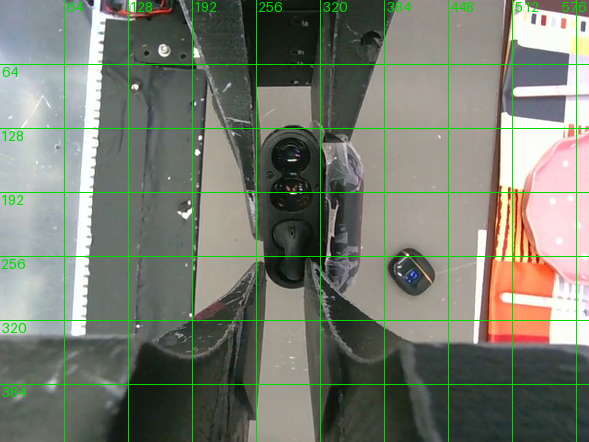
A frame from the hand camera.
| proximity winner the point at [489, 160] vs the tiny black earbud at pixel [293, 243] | tiny black earbud at pixel [293, 243] |
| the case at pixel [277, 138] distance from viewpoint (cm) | 13.5 |
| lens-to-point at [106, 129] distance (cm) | 39.7 |
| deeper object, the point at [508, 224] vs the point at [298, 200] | point at [508, 224] |
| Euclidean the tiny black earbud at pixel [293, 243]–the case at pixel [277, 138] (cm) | 4.2 |
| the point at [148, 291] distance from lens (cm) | 40.1 |
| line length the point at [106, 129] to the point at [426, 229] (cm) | 39.0 |
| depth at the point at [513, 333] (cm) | 44.7 |
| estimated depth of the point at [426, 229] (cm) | 44.1 |
